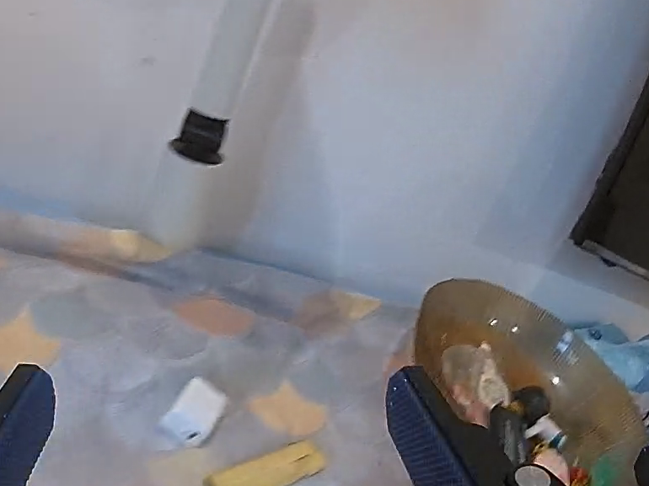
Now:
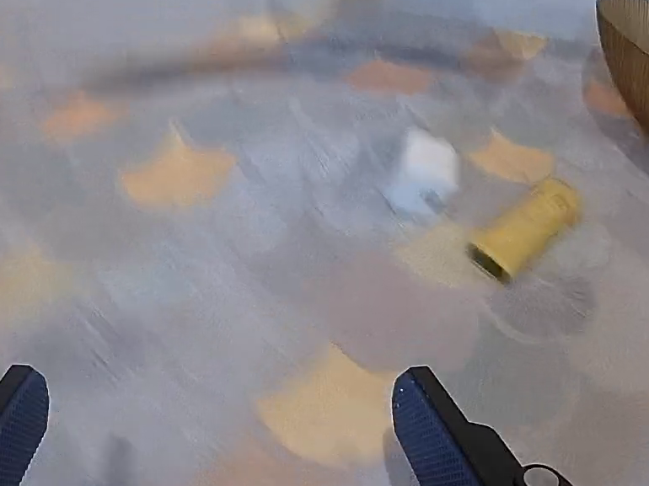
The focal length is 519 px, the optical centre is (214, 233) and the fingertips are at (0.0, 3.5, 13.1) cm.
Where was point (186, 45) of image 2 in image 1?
[63, 236]
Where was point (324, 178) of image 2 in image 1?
[119, 391]
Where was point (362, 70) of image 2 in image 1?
[193, 304]
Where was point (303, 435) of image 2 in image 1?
out of view
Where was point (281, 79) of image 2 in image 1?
[126, 292]
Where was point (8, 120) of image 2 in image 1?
out of view
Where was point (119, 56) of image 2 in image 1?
[10, 219]
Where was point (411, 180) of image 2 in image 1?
[181, 415]
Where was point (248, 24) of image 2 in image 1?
[118, 237]
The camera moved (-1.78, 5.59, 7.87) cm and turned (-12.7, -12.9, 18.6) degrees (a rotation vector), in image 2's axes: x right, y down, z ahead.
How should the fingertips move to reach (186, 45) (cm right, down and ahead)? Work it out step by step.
Same point in image 1: (63, 236)
Lens distortion: too large to triangulate
Estimated depth ≈ 30.2 cm
Right of the camera ≈ -1.7 cm
Down from the camera ≈ -11.5 cm
From the fingertips = (right, down, depth) − fingertips = (-1.7, -11.5, 30.2) − (0.0, 3.5, 13.1) = (-1.7, -15.0, 17.1) cm
Would closing now pinch that exact spot? no
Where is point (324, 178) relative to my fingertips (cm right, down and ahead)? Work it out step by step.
Same point in image 1: (119, 391)
Lens distortion: too large to triangulate
Estimated depth ≈ 24.2 cm
Right of the camera ≈ 5.3 cm
Down from the camera ≈ -2.6 cm
From the fingertips = (right, down, depth) − fingertips = (5.3, -2.6, 24.2) − (0.0, 3.5, 13.1) = (5.3, -6.1, 11.1) cm
Would closing now pinch that exact spot? no
